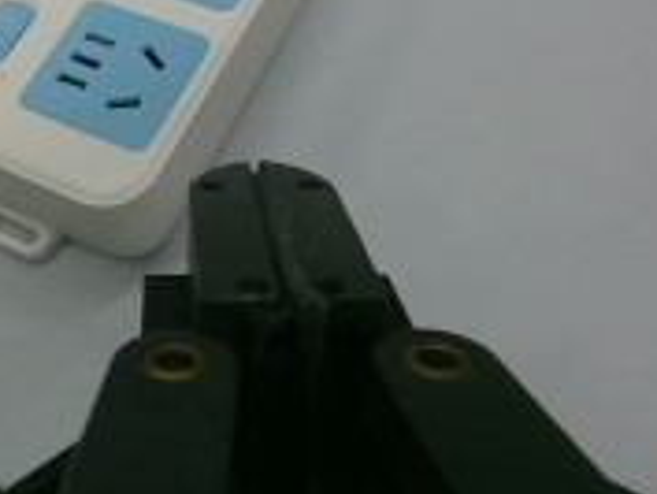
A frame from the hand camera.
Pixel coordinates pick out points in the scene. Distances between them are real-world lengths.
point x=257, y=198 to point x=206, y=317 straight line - 37mm
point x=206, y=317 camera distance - 83mm
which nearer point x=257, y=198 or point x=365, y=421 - point x=365, y=421
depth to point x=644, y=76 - 220mm
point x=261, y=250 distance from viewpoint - 93mm
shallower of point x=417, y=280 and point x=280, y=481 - point x=280, y=481
